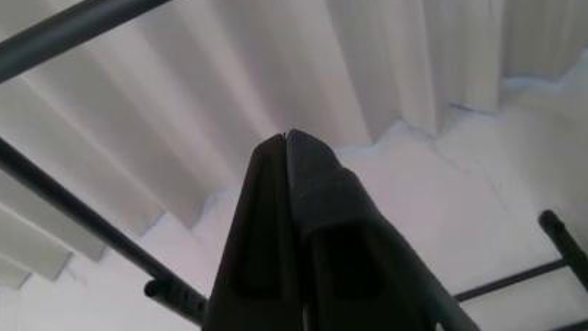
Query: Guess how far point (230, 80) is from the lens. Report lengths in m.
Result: It's about 1.180m away.
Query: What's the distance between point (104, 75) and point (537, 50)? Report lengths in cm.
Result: About 117.1cm, straight-line.
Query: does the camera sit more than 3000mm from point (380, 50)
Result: No.
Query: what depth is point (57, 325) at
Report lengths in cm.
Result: 146.1cm from the camera.
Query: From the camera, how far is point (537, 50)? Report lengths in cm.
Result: 137.1cm or so.
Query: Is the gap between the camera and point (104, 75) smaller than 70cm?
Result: No.
